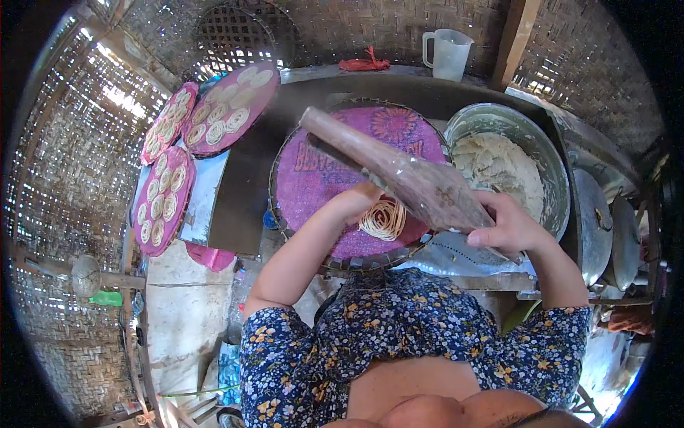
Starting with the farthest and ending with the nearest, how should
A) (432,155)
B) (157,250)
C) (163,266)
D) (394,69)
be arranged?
1. (163,266)
2. (394,69)
3. (157,250)
4. (432,155)

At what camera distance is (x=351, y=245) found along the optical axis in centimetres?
39.4

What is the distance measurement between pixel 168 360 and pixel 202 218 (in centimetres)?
111.7

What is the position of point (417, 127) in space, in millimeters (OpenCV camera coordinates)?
(163, -188, 424)

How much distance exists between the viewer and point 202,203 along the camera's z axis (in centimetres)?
46.8

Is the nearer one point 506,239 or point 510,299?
point 506,239

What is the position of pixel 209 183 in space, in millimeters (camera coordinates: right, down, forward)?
(-335, -81, 476)

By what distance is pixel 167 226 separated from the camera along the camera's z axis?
18.30 inches

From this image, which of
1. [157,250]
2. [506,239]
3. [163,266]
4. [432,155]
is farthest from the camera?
[163,266]

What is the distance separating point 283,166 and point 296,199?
0.09 m

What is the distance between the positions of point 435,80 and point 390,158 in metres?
0.59

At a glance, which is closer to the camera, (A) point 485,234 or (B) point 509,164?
(A) point 485,234

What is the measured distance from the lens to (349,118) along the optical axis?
18.43 inches

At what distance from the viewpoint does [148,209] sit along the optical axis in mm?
515

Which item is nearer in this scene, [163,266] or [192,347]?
[163,266]

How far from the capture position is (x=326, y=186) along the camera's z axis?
17.35 inches

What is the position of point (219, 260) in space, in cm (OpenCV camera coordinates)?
(-44.3, 16.4, 69.0)

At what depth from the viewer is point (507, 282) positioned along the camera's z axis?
475mm

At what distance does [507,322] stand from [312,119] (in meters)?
1.51

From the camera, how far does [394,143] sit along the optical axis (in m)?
0.43

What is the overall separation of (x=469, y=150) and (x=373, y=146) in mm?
502

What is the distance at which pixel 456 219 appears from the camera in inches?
8.27

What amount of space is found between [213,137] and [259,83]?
0.639ft
